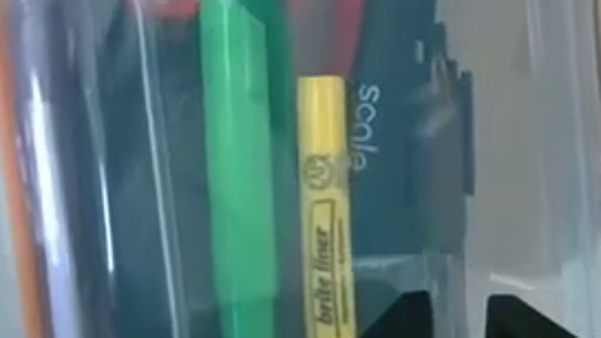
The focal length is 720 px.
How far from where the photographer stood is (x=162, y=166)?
0.415 feet

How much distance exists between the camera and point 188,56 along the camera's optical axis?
130 mm

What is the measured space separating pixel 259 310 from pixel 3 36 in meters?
0.062

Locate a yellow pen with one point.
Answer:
(323, 239)

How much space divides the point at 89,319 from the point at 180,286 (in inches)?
0.62

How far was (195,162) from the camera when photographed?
0.425 feet

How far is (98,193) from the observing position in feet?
0.395

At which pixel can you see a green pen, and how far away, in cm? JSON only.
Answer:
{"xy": [235, 193], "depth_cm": 13.2}

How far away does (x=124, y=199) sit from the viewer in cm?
12.3

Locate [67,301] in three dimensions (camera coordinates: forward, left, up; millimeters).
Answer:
(117, 36, -21)

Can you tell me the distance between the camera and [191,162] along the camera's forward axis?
129 mm

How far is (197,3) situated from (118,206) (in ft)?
0.127

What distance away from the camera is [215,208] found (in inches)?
5.12

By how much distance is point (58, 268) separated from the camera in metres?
0.117

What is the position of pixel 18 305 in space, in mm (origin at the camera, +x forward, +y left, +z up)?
(114, 42, -21)
